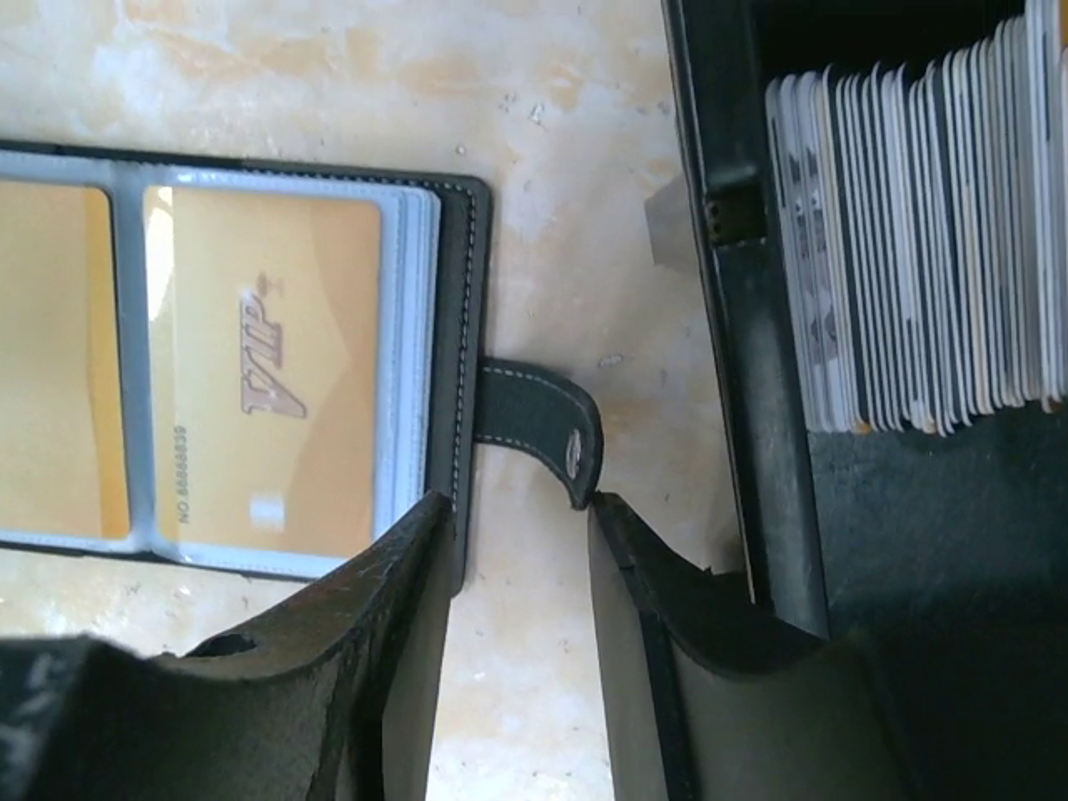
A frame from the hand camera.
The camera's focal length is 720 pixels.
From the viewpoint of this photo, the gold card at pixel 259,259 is 16.3 cm away.
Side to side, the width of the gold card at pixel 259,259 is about 5.3 cm.
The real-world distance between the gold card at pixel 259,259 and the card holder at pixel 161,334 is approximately 3.0 cm.
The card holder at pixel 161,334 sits 16.7 cm from the camera.
